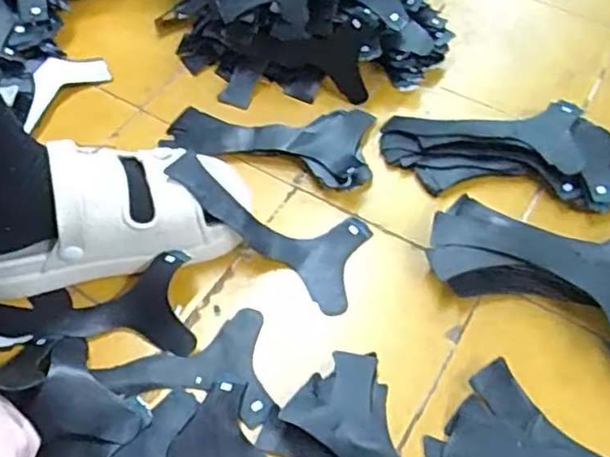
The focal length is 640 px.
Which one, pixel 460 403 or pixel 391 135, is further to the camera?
pixel 391 135

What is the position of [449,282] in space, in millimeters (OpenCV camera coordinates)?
(122, 45, 541)

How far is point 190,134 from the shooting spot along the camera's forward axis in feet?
2.14

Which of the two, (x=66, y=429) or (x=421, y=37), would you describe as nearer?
(x=66, y=429)

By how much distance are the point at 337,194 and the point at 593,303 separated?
0.793 ft

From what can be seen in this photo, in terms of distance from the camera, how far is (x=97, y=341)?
1.731ft

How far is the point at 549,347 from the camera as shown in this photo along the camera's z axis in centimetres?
51.9

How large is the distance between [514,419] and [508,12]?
1.580 ft

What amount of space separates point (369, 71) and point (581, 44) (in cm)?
24.7

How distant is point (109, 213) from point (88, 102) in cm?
22.5

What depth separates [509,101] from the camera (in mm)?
667

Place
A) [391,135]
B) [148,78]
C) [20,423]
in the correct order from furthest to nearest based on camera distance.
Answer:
[148,78] > [391,135] > [20,423]

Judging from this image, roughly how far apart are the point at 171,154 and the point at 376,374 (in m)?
0.26

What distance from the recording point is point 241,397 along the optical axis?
50.0 centimetres

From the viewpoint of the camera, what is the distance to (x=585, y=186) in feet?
1.90

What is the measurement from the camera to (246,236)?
554mm

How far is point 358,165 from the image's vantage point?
599mm

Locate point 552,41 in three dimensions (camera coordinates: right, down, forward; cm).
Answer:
(27.8, -21.0, 71.4)

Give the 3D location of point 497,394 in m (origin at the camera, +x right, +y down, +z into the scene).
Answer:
(0.146, 0.126, 0.486)

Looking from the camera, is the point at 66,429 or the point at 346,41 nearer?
the point at 66,429

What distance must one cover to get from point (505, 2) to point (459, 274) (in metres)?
0.39

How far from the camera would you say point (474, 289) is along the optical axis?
541 mm

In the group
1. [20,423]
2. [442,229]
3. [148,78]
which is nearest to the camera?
[20,423]
